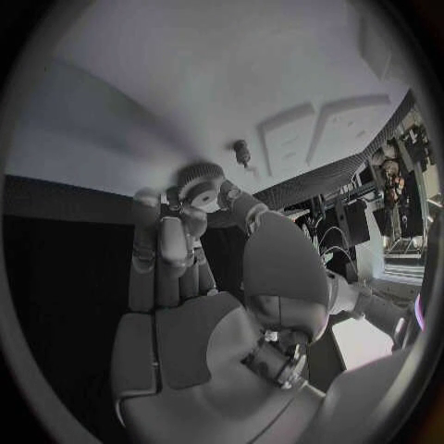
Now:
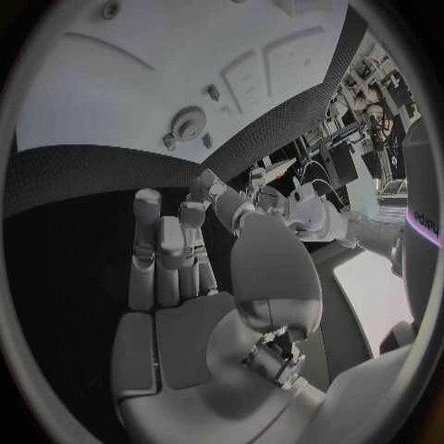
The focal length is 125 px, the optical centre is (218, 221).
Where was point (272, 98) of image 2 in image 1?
[308, 165]
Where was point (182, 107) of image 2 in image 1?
[194, 161]
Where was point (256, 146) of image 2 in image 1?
[275, 201]
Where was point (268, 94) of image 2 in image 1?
[306, 161]
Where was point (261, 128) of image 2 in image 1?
[285, 188]
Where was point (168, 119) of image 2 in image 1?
[174, 171]
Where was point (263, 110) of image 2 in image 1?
[293, 174]
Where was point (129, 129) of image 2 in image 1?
[119, 178]
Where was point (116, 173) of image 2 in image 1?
[109, 211]
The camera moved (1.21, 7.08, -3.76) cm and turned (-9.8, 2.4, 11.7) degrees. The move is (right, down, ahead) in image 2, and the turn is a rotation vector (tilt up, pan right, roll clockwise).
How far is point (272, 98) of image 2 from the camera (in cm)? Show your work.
Same point in image 1: (308, 165)
Lens distortion: too large to triangulate
Depth ≈ 19.7 cm
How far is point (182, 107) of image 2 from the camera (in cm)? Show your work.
Same point in image 1: (194, 161)
Lens distortion: too large to triangulate
Depth ≈ 14.7 cm
